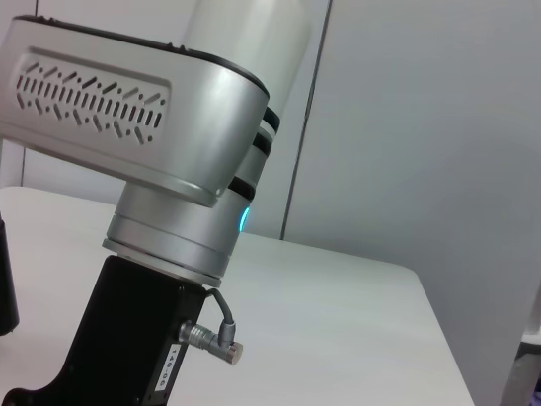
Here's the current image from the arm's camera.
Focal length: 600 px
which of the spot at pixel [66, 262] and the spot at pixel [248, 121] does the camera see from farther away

The spot at pixel [66, 262].

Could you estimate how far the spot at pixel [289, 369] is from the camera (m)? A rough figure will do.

0.49 meters.

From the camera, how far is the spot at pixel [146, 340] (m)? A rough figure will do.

0.23 meters.

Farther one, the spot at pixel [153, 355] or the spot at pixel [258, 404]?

The spot at pixel [258, 404].

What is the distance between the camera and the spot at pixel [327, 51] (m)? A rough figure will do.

0.81 meters.

